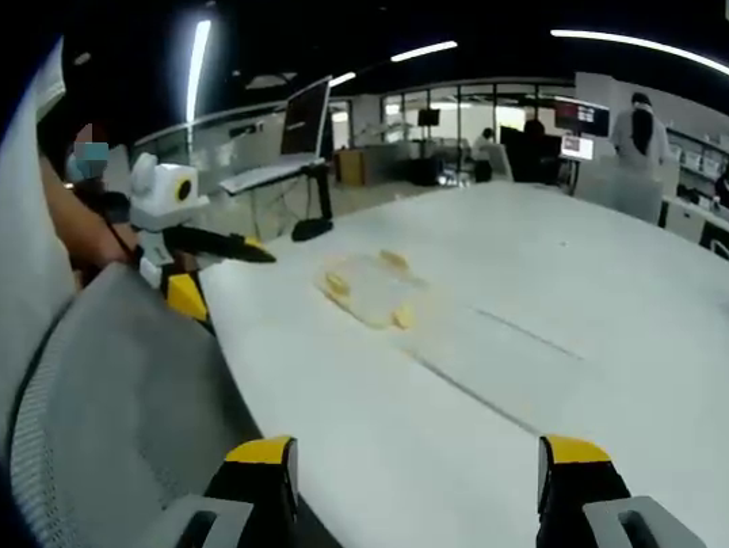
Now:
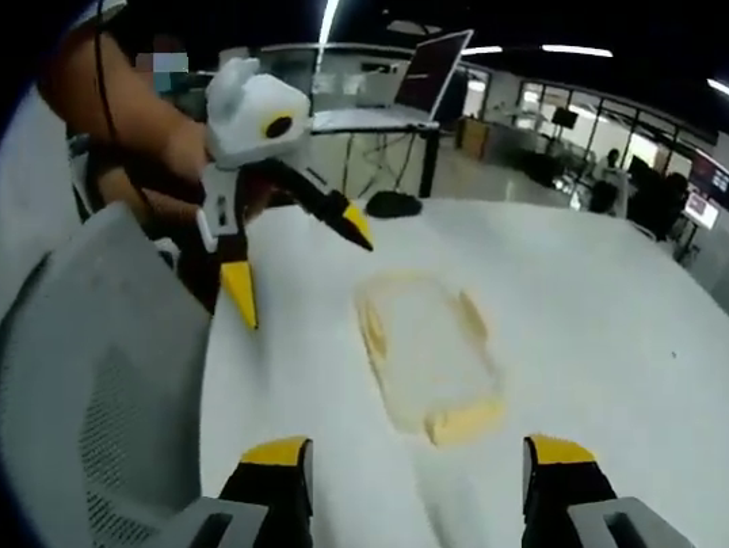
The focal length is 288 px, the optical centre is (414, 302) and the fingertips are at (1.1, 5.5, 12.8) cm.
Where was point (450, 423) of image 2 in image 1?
[405, 310]
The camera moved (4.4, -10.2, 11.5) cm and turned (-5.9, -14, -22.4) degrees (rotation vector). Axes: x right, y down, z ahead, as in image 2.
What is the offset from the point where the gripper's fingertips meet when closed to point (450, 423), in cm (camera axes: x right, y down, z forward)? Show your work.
In image 1: (405, 310)
Lens distortion: small
Corrected for the turn = (405, 310) rotated by (5.9, 14, 22.4) degrees = (478, 291)
Parallax in y = 291 - 423 = -132 px
Pixels from centre = 291 - 302 = -11 px
Depth = (focal length · move down - pixels from centre · move ahead) / parallax = (288 · (-10.2) - (-11) · 11.5) / (-132) = (-2937.6 - (-126.5)) / (-132) = -2811.1 / (-132) = 21.3 cm
Right of the camera ≈ 2.8 cm
Down from the camera ≈ 9.6 cm
From the fingertips = (right, down, depth) - fingertips = (2.8, 9.6, 21.3) - (1.1, 5.5, 12.8) = (1.7, 4.1, 8.5) cm
Is that point where the fingertips would close? no
